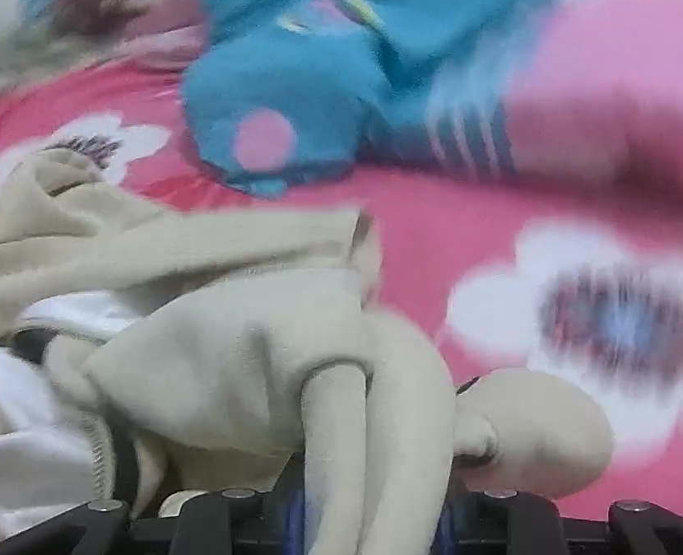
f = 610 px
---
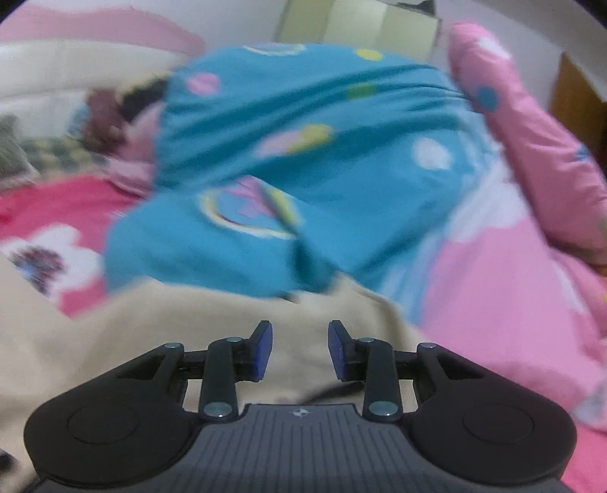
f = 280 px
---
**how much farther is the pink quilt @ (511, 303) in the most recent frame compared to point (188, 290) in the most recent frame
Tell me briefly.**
The gap is 1.6 in.

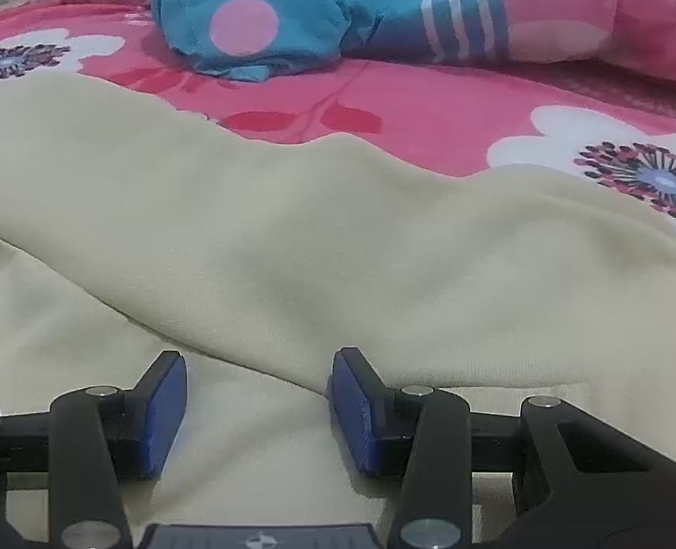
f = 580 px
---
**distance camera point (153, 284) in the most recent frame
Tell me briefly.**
6.3 in from the camera.

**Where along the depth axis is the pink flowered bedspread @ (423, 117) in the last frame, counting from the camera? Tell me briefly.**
The camera is 17.1 in from the pink flowered bedspread @ (423, 117) in the last frame.

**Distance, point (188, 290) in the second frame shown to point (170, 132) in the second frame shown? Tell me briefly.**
Around 13.1 in.

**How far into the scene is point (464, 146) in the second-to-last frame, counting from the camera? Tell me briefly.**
Roughly 14.3 in.

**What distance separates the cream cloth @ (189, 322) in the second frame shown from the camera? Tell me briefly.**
Roughly 8.0 in from the viewpoint.

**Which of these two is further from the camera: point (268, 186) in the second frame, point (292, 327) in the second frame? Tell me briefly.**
Point (268, 186) in the second frame, by depth.

